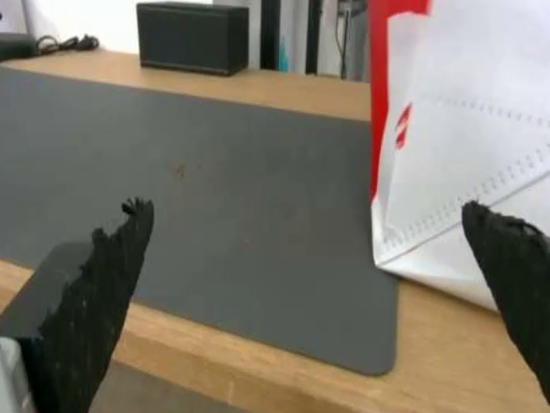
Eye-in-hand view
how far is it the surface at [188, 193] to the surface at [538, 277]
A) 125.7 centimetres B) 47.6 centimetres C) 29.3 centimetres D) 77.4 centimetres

C)

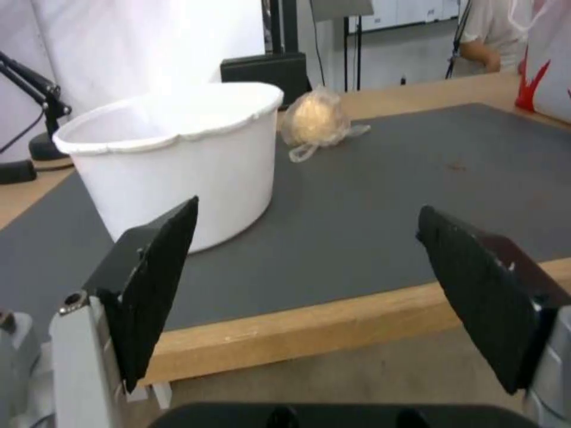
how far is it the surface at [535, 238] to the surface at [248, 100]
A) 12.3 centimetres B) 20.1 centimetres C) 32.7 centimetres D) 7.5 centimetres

C)

